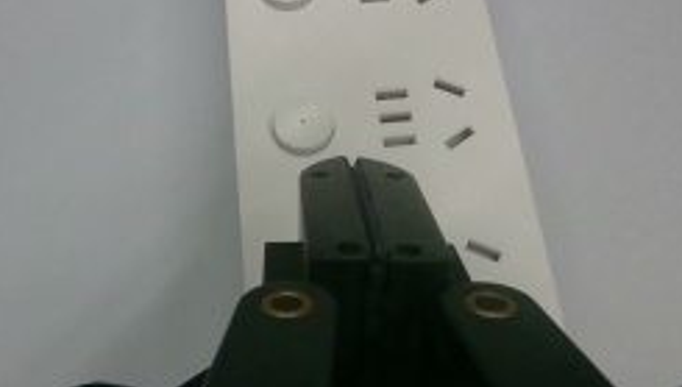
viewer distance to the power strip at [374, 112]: 15.2 cm
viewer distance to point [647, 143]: 18.5 cm
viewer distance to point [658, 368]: 15.9 cm
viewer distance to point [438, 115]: 15.2 cm
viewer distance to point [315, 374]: 6.4 cm
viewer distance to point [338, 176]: 10.7 cm
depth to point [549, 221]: 17.4 cm
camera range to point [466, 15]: 16.5 cm
